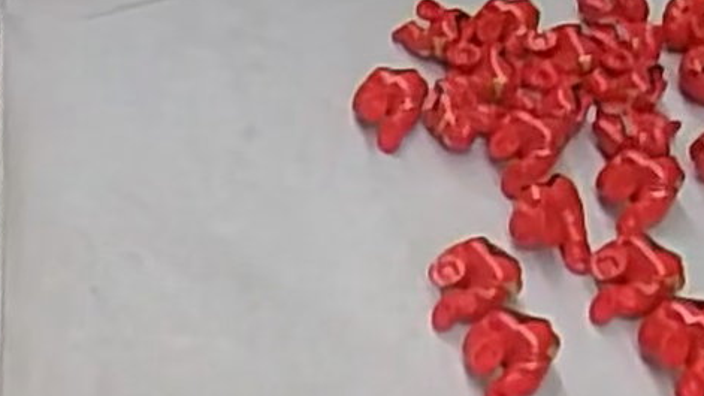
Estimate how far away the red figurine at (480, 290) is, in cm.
27.3
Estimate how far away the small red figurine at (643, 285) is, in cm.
27.1
